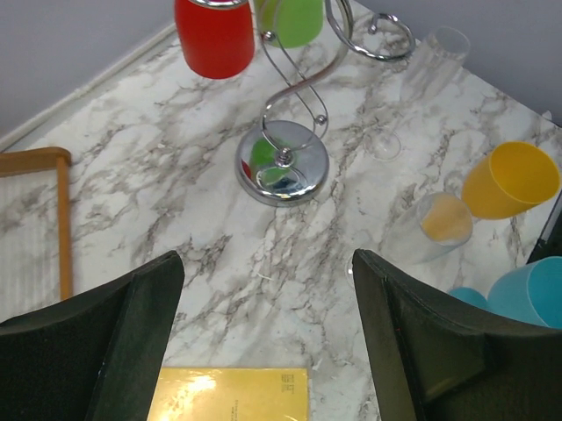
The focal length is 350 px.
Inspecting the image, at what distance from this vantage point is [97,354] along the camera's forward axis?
0.080m

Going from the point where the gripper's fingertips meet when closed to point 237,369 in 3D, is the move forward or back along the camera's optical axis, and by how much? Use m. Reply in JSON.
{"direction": "forward", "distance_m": 0.270}

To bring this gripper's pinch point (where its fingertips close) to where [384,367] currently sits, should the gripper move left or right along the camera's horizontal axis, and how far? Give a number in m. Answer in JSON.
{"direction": "right", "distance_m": 0.039}

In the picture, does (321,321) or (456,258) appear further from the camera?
(456,258)

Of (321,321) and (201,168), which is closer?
(321,321)

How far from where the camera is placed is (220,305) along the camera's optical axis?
18.01 inches

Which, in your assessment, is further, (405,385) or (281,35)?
(281,35)

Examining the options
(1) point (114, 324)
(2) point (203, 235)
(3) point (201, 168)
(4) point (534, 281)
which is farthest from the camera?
(3) point (201, 168)

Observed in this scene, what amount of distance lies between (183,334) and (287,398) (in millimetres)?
151

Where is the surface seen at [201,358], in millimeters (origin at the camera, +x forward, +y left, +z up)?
(431, 104, -180)

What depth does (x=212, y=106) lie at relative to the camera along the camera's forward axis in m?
0.577

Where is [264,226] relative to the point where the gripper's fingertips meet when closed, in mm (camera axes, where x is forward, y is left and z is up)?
(357, 21, 1)

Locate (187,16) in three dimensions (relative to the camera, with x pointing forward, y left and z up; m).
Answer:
(0.318, 0.090, 0.185)

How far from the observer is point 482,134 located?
61.4 cm

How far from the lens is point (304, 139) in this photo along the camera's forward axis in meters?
0.543

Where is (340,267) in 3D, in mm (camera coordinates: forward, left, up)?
(494, -80, -76)

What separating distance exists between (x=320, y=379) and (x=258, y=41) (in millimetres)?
581

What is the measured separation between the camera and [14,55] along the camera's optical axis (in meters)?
0.465

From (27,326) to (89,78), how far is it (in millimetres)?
627

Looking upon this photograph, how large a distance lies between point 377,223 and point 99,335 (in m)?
0.483

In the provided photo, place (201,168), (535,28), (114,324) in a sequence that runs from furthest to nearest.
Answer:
1. (535,28)
2. (201,168)
3. (114,324)

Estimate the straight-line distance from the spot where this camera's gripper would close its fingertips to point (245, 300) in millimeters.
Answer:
332

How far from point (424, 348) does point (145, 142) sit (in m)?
0.544

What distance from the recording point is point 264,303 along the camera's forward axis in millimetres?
465

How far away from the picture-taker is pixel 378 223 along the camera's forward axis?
1.729ft

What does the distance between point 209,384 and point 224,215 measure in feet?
0.736

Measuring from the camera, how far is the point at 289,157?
0.522 metres
